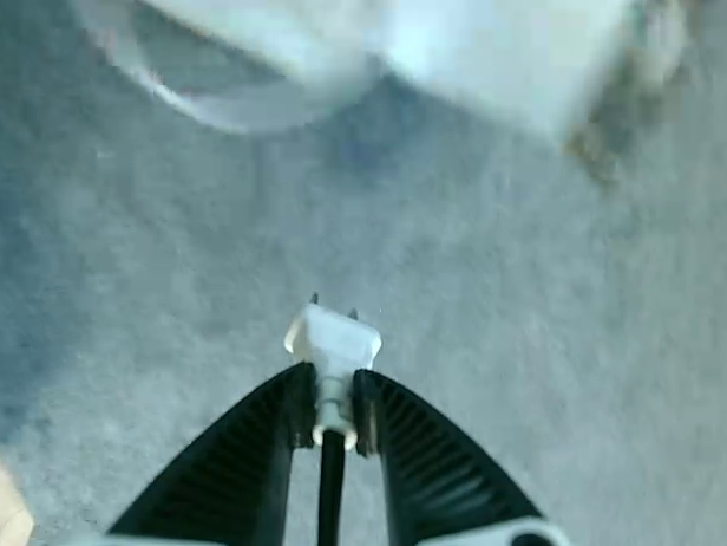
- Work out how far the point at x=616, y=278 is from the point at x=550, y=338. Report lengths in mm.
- 48mm
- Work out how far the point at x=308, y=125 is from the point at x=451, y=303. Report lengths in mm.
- 106mm
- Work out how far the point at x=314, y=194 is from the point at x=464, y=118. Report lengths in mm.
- 71mm
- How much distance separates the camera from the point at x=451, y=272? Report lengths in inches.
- 9.7in
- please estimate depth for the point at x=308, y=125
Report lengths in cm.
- 20.2cm
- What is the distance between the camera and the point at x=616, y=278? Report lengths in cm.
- 28.5cm
